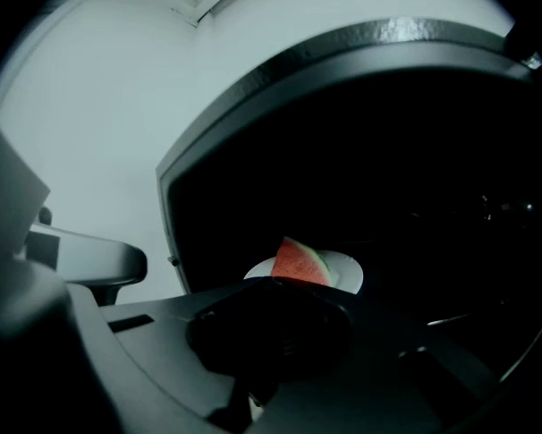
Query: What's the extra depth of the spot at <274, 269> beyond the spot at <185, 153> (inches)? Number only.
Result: 2.9
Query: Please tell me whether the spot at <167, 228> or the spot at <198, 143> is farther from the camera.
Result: spot at <167, 228>
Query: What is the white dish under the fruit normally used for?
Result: Serving food
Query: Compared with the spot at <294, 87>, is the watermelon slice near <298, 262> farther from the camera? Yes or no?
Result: yes
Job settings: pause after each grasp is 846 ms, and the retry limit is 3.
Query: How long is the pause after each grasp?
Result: 846 ms
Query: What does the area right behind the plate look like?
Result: Very dark, almost black
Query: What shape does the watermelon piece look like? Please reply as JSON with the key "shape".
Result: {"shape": "triangular wedge"}
